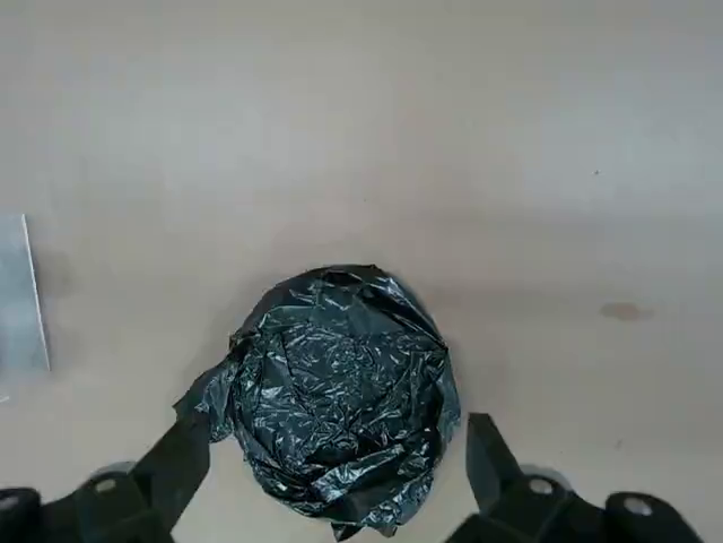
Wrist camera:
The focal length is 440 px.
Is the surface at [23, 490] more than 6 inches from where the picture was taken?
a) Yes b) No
b
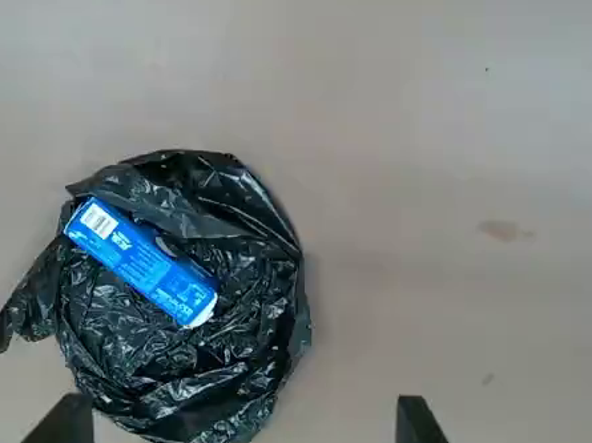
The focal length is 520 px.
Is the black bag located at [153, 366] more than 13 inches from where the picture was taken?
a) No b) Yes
b
